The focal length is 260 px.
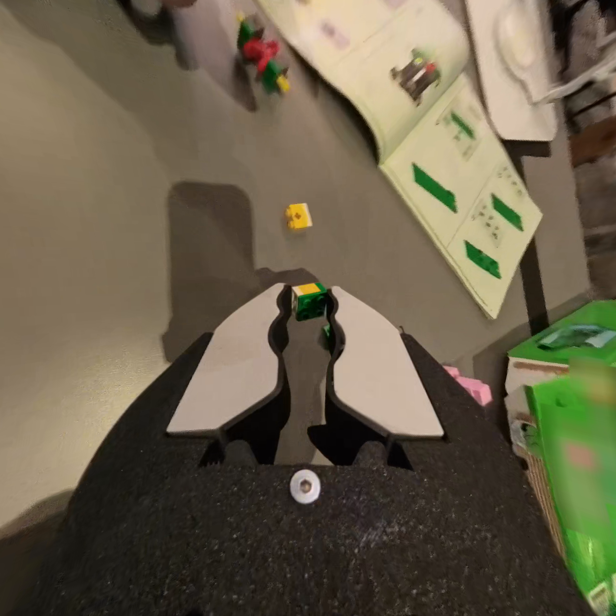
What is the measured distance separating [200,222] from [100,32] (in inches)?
4.21

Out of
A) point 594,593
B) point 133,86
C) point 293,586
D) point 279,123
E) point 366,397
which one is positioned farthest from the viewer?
point 594,593

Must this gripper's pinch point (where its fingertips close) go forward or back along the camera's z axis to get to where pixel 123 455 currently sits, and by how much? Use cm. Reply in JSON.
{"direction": "back", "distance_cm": 8.6}

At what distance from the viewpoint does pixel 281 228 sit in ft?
0.585

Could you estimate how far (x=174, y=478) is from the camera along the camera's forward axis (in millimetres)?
54

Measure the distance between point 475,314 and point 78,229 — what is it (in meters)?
0.326

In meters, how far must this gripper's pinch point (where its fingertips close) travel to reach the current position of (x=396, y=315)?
0.110

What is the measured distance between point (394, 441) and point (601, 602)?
1.154ft

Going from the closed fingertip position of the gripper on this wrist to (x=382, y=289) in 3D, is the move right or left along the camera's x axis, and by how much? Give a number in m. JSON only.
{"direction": "right", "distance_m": 0.062}

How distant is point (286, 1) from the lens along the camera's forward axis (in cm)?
18.6

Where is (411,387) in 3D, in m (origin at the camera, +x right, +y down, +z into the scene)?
(0.030, 0.023, 0.074)

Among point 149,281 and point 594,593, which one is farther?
point 594,593

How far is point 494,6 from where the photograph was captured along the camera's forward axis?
30.6 cm

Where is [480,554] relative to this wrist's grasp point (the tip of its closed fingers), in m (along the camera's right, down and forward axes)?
(0.027, 0.049, -0.102)

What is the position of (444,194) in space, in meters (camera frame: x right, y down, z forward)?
(0.134, -0.111, 0.253)

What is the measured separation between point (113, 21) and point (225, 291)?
0.511ft

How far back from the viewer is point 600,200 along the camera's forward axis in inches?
87.09

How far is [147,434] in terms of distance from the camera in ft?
0.202

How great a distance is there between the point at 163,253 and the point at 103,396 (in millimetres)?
80

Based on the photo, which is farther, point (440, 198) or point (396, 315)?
point (440, 198)

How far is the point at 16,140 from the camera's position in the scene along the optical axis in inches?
4.75

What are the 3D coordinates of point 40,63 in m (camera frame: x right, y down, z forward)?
(-0.130, -0.119, 0.126)

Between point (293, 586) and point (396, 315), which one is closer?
point (293, 586)

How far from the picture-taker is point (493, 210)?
0.950ft

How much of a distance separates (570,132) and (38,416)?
10.412 ft

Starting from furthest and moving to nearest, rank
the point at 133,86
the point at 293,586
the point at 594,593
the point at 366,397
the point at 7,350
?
the point at 594,593 → the point at 133,86 → the point at 7,350 → the point at 366,397 → the point at 293,586

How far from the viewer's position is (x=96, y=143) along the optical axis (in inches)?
5.29
